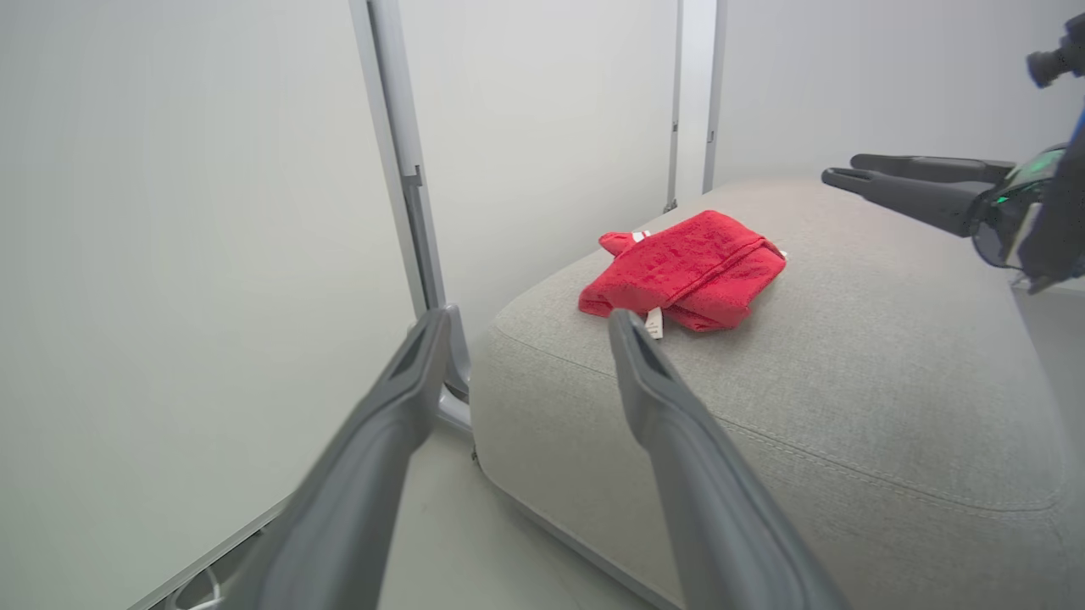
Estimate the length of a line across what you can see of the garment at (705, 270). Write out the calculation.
Real size ≈ 14.9 cm
Edge pixels: (614, 256), (772, 281)
Apparent size = √((772 − 614)² + (281 − 256)²) = 160 px
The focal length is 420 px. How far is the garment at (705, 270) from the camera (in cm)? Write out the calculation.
Depth = focal length × real size / apparent size = 420 × 14.9 / 160 = 39.1 cm
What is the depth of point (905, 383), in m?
0.32
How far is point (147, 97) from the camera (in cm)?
41.1
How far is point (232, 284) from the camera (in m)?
0.51
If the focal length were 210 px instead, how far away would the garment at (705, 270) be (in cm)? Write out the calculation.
Depth = focal length × real size / apparent size = 210 × 14.9 / 160 = 19.6 cm
